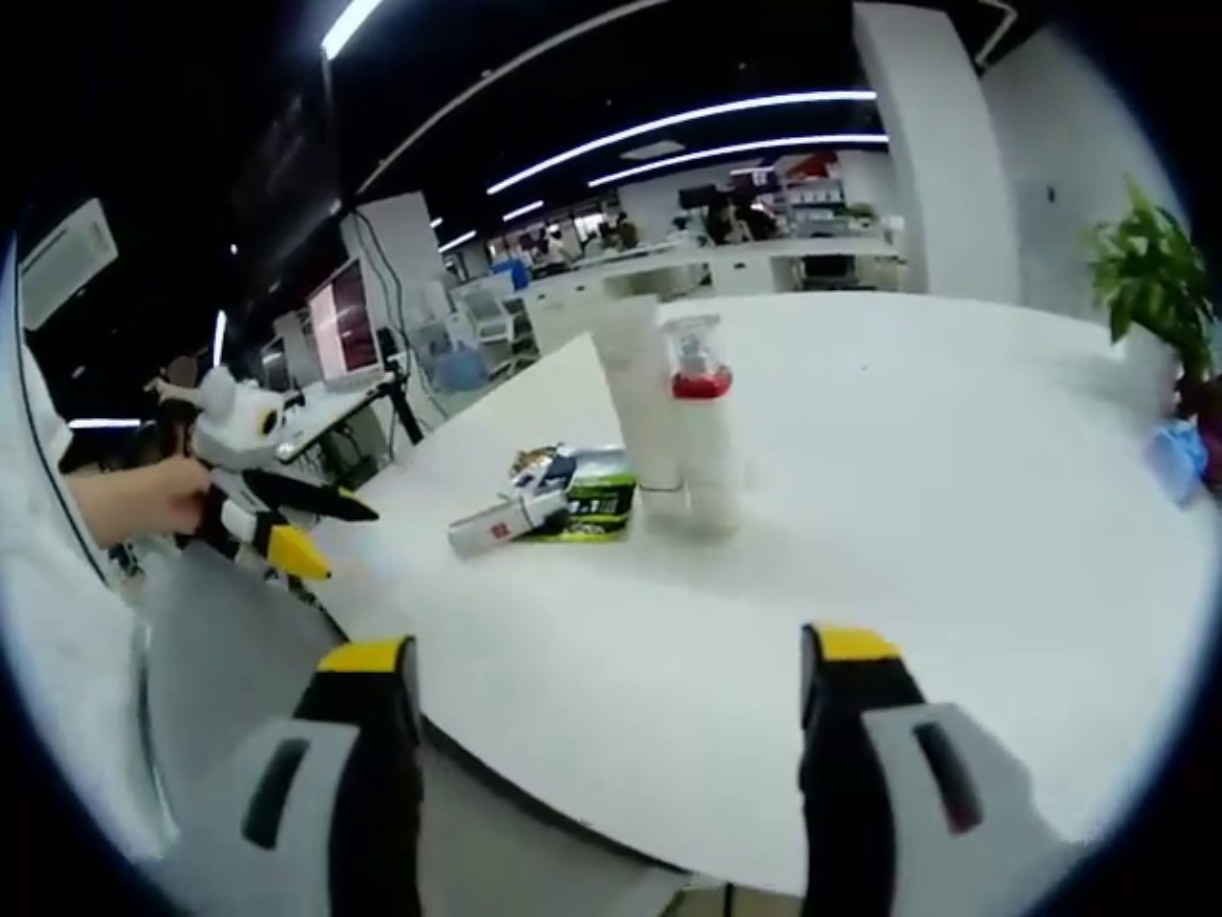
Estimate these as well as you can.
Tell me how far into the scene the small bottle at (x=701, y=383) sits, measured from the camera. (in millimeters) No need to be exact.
252 millimeters
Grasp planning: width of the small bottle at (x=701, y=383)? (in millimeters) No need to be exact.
38 millimeters
